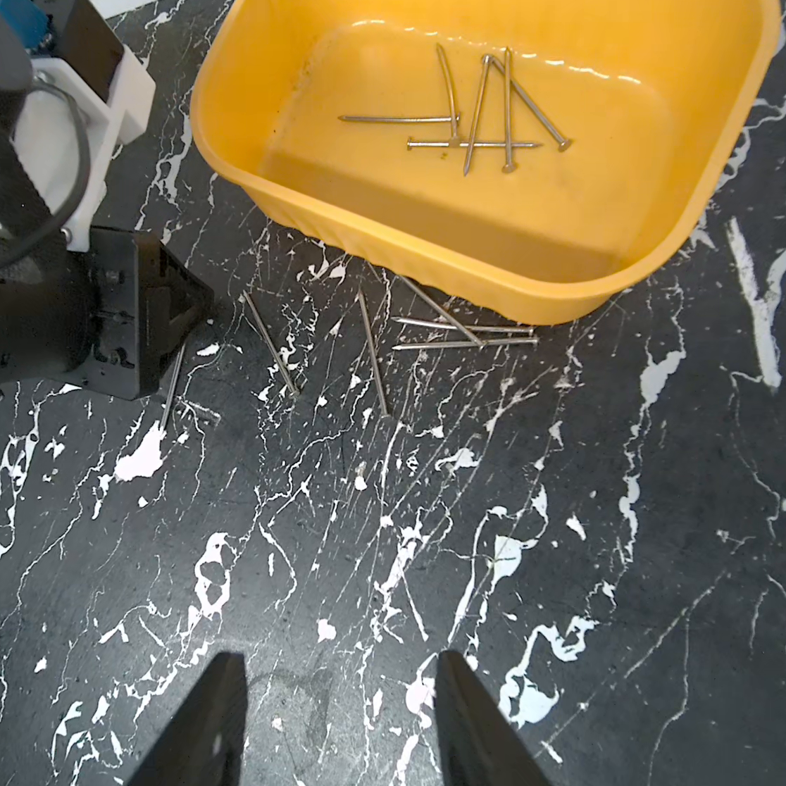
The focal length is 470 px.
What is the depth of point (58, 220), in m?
0.15
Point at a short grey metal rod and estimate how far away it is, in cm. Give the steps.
Position in the image: (248, 301)
Opposite edges: (243, 293), (298, 396)
Apparent span = √((298 − 243)² + (396 − 293)²) = 117 px
Physical span ≈ 7.3 cm
Depth = focal length × physical span ÷ apparent span = 470 × 7.3 ÷ 117 = 29.3 cm
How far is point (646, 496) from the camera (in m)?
0.22
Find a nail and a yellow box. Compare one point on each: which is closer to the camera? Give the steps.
Nail: at (417, 295), depth ≈ 26.9 cm
Yellow box: at (642, 57), depth ≈ 24.2 cm
Compare the depths: 24.2 < 26.9
Closer: yellow box
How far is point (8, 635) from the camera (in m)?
0.30
